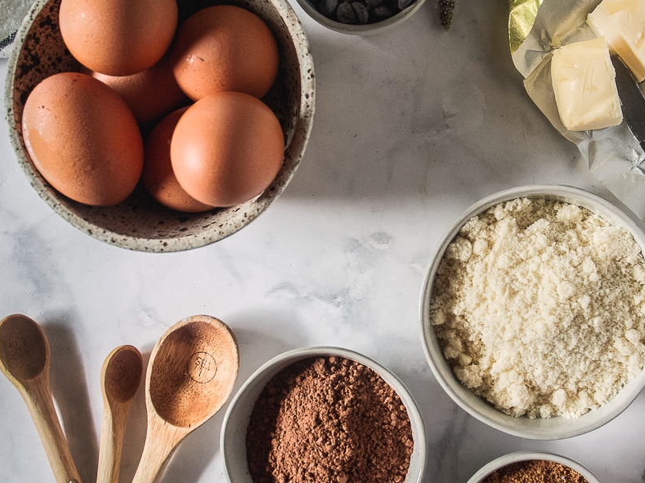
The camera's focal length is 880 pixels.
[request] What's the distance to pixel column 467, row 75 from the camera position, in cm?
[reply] 42.9 cm
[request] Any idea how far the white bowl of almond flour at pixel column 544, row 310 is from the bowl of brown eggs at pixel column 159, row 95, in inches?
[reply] 7.3 in
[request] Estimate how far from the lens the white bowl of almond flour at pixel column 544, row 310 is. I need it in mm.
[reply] 377 mm
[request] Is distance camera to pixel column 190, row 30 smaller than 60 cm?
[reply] yes
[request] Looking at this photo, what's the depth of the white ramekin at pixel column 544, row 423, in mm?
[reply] 391 mm
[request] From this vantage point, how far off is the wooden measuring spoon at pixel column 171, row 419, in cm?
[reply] 41.8 cm
